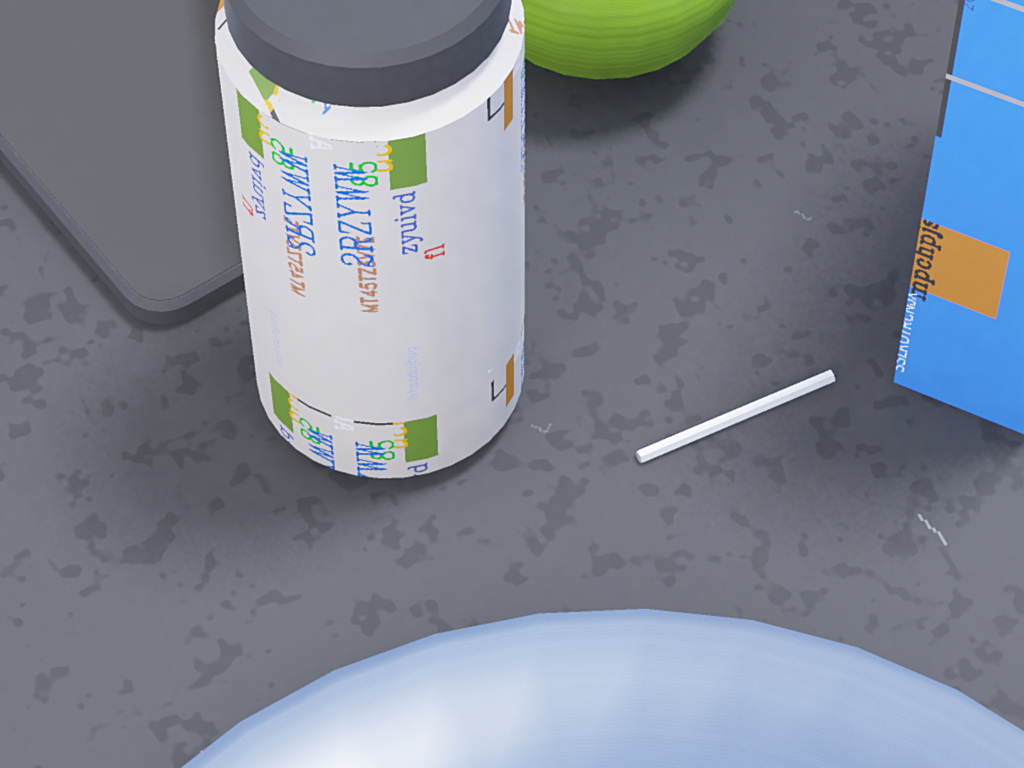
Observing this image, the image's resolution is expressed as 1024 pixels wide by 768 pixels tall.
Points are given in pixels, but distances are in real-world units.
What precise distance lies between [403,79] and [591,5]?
0.462 feet

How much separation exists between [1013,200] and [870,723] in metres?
0.111

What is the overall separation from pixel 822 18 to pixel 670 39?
61 mm

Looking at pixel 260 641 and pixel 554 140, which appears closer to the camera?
pixel 260 641

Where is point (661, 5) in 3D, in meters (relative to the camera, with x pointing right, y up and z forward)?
(0.034, 0.087, 0.694)

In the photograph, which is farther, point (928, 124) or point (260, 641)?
point (928, 124)

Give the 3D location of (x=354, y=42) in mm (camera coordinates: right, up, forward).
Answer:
(-29, 63, 556)

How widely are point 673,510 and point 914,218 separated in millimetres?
101

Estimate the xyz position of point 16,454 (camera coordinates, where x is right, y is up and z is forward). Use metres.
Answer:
(-0.110, -0.016, 0.671)

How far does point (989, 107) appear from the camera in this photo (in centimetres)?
59.8

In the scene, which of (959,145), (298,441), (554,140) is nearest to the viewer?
(959,145)

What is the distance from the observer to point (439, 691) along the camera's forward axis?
61.6cm

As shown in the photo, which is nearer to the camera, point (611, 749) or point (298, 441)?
point (611, 749)

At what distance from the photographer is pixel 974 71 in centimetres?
59.2

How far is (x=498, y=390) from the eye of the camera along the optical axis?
65.5cm

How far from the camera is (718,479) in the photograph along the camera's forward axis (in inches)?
26.24

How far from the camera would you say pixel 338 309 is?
0.612m

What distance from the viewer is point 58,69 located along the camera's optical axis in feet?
2.385

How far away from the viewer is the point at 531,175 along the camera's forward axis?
718 millimetres

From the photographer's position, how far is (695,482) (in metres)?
0.666

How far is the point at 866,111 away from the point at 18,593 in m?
0.236

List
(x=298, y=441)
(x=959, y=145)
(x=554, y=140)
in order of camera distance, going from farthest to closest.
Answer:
(x=554, y=140)
(x=298, y=441)
(x=959, y=145)

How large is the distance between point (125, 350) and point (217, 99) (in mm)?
71
